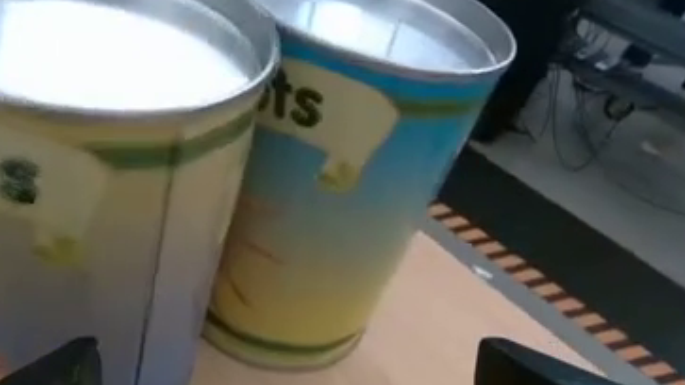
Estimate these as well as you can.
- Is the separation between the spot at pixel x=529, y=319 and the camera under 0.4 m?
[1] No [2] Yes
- [2] Yes
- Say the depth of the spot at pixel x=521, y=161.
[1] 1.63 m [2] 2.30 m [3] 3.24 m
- [2] 2.30 m
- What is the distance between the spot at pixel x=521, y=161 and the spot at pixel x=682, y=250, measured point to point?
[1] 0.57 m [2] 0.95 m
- [1] 0.57 m
